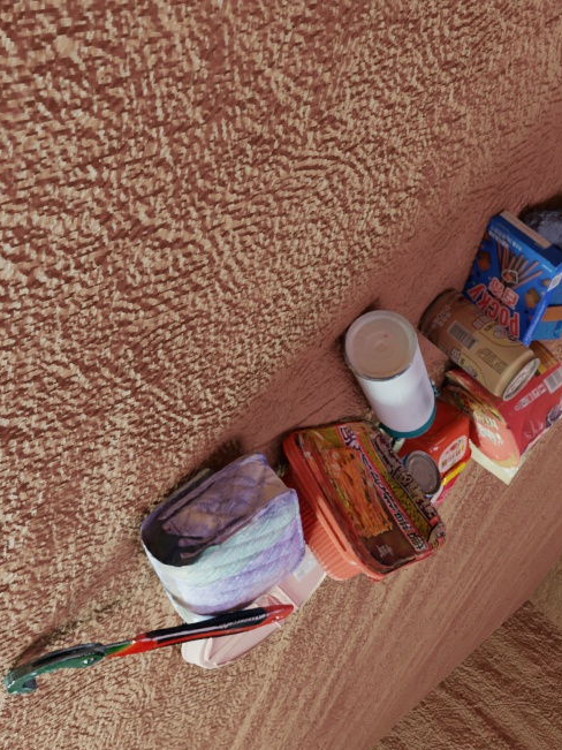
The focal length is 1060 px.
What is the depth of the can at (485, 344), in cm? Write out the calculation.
Opposite edges: (428, 305), (526, 383)
True size parallel to the image plane: about 12.7 cm
Size in pixels = sqrt((526 - 428)^2 + (383 - 305)^2) = 125 px
Distance from the camera = focal length * true size / size in pixels = 1060 * 12.7 / 125 = 107.7 cm
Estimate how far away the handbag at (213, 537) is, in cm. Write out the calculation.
Opposite edges: (156, 575), (297, 500)
True size parallel to the image plane: about 14.5 cm
Size in pixels = sqrt((297 - 156)^2 + (575 - 500)^2) = 160 px
Distance from the camera = focal length * true size / size in pixels = 1060 * 14.5 / 160 = 96.1 cm
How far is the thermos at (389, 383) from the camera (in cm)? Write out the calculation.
Opposite edges: (370, 311), (409, 438)
True size parallel to the image plane: about 13.0 cm
Size in pixels = sqrt((409 - 370)^2 + (438 - 311)^2) = 133 px
Distance from the camera = focal length * true size / size in pixels = 1060 * 13.0 / 133 = 103.6 cm
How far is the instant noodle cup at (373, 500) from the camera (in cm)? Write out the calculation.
Opposite edges: (308, 427), (383, 579)
True size parallel to the image plane: about 16.9 cm
Size in pixels = sqrt((383 - 308)^2 + (579 - 427)^2) = 169 px
Distance from the camera = focal length * true size / size in pixels = 1060 * 16.9 / 169 = 106.0 cm
